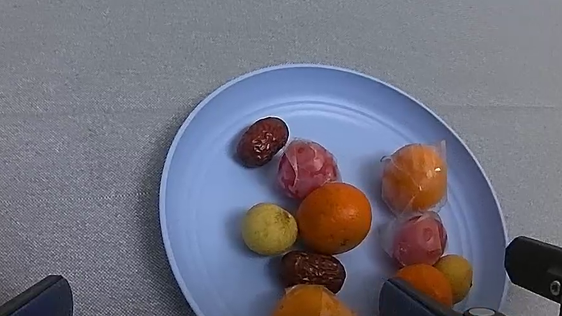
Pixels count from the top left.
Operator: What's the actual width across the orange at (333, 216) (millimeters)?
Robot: 40 mm
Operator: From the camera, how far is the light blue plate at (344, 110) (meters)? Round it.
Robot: 0.30 m
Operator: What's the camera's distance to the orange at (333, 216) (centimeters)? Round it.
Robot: 23 cm
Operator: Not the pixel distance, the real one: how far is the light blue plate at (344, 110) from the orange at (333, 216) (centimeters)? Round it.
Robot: 10 cm
